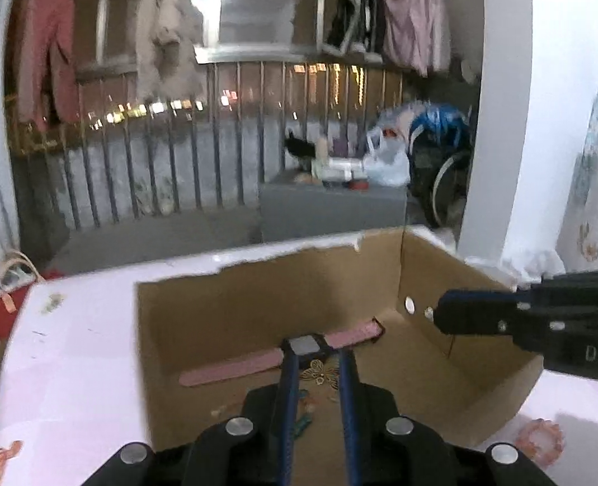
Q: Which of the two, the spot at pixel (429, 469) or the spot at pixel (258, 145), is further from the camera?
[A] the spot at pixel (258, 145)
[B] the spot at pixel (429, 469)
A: [A] the spot at pixel (258, 145)
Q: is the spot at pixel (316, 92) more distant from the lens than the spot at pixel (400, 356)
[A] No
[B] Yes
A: [B] Yes
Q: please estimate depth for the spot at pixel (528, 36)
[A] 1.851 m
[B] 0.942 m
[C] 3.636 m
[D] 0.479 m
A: [B] 0.942 m
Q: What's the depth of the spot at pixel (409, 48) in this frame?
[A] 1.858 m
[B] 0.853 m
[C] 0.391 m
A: [A] 1.858 m
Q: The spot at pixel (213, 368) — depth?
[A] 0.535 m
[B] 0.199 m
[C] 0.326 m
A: [C] 0.326 m
